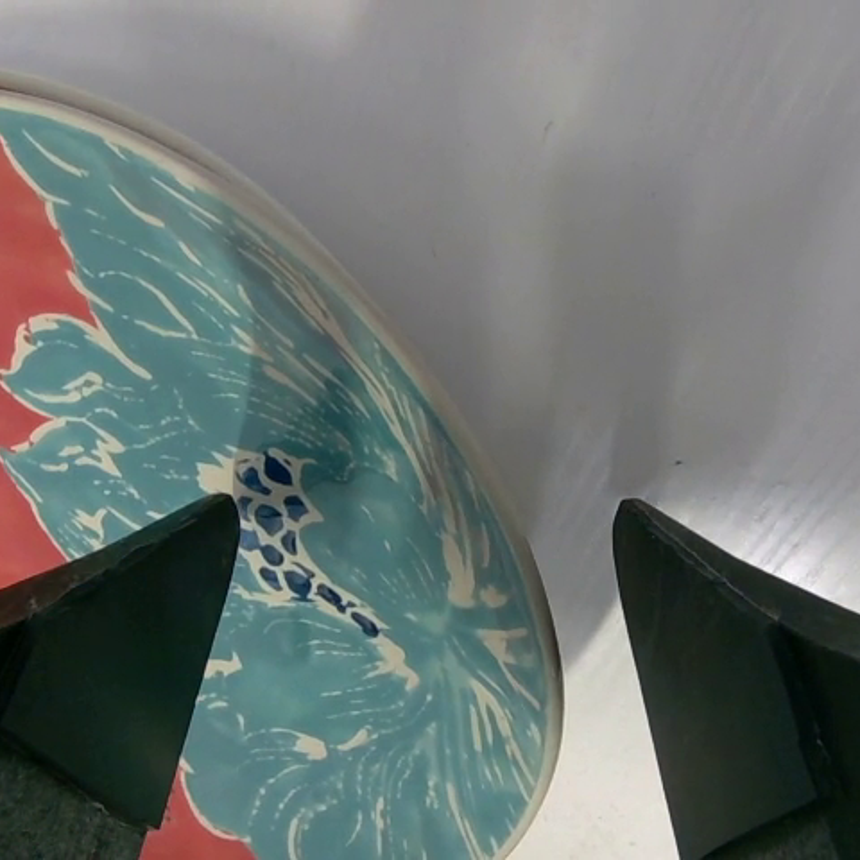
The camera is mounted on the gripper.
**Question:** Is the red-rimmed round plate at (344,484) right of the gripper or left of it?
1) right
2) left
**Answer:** 2

